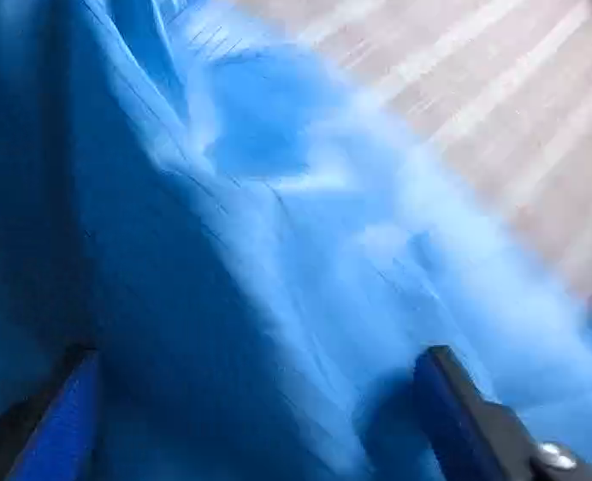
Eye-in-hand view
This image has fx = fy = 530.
Question: Range to the surface at (569, 228)? (Unit: millimetres)
Answer: 274 millimeters

Question: What's the depth of the surface at (580, 116) in this frame? (Unit: millimetres)
Answer: 302 millimeters

Question: What's the distance to the surface at (576, 260) from the camera position? (Unit: millimetres)
Answer: 269 millimeters

Question: How far into the scene is the surface at (551, 178), counting from the camera? (Unit: millimetres)
Answer: 282 millimeters

Question: camera distance: the surface at (467, 445) less than the surface at (555, 223)?
Answer: yes

Question: How far away does the surface at (556, 70) sit from the point where this was shot? (Unit: millimetres)
Answer: 311 millimeters

